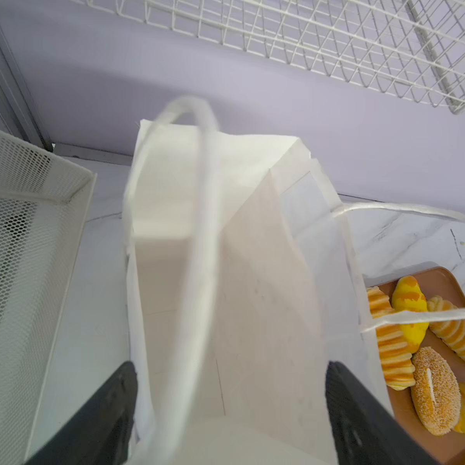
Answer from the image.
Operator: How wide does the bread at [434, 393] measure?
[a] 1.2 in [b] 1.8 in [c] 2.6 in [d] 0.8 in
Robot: [c] 2.6 in
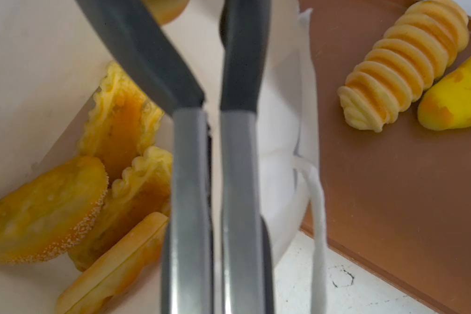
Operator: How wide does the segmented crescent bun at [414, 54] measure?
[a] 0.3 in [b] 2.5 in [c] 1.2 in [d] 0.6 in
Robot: [b] 2.5 in
